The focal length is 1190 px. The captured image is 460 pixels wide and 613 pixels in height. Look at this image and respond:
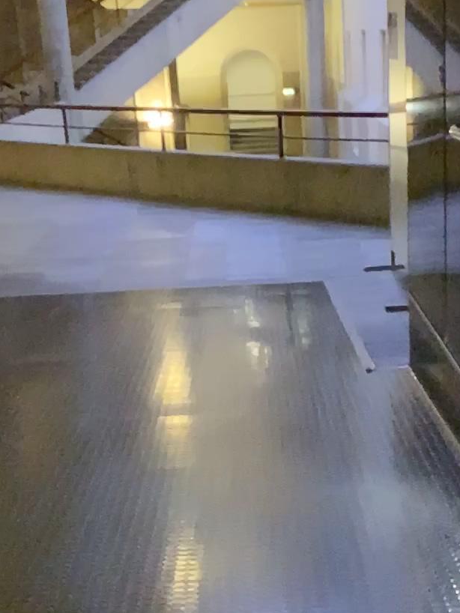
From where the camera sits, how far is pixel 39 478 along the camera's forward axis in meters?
3.82

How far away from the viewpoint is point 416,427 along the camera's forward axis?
13.5 feet

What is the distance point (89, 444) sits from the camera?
13.4 feet

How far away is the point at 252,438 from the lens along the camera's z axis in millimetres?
4099

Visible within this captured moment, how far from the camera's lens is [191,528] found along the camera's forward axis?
3365mm

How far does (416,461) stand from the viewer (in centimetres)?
382
